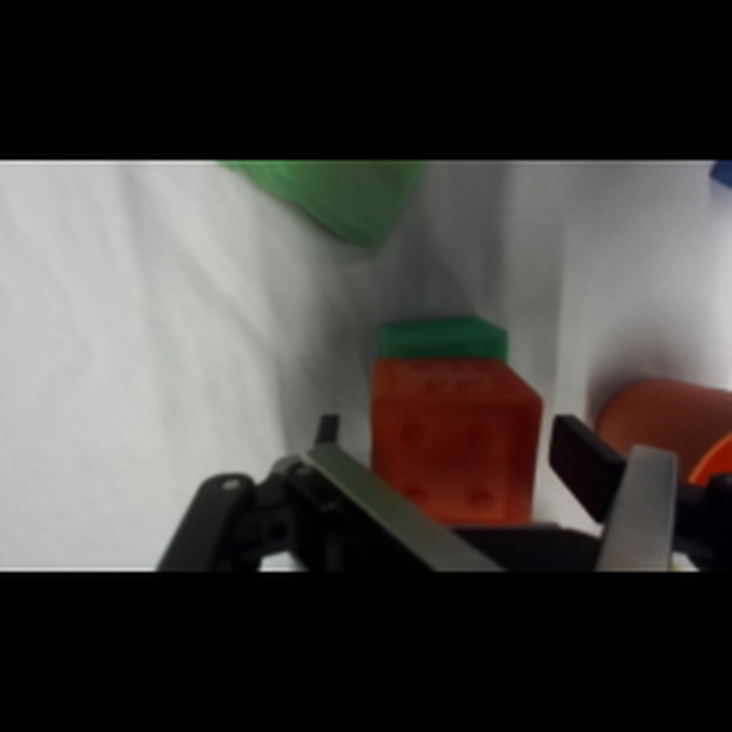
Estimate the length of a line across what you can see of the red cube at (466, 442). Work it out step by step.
Physical size ≈ 5.2 cm
Edges: (374, 442), (537, 442)
Size in pixels = 537 - 374 = 163 px
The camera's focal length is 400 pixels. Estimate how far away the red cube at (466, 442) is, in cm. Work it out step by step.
Distance from the camera = focal length × physical size / size in pixels = 400 × 5.2 / 163 = 12.8 cm
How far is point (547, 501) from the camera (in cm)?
25.1
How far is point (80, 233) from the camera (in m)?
0.21
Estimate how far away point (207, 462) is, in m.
0.24
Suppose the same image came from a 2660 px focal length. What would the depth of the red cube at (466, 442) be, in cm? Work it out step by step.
Distance from the camera = focal length × physical size / size in pixels = 2660 × 5.2 / 163 = 84.9 cm
